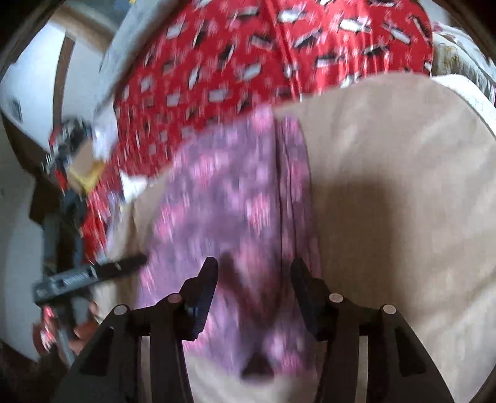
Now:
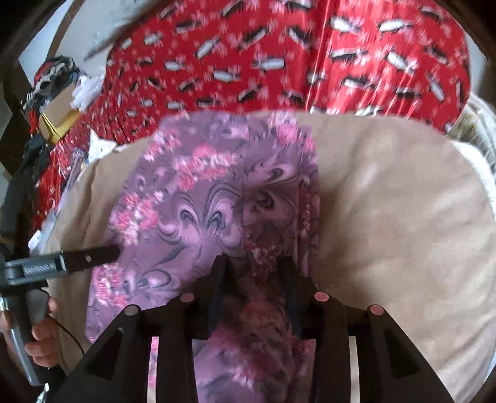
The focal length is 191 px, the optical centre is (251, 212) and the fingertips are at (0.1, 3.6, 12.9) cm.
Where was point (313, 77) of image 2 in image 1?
[288, 71]
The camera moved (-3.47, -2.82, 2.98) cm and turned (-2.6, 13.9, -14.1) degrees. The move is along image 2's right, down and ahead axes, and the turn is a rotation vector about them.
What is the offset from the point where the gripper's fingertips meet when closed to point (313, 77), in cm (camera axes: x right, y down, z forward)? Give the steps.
Same point in image 1: (288, 71)
Lens distortion: too large to triangulate
Depth ≈ 22.0 cm
Right of the camera ≈ 9.2 cm
Down from the camera ≈ -20.0 cm
From the fingertips = (right, down, depth) - fingertips = (9.2, -20.0, 22.0) - (0.1, 3.6, 12.9) = (9.1, -23.6, 9.1) cm
If I closed now, would that point be between the fingertips? no
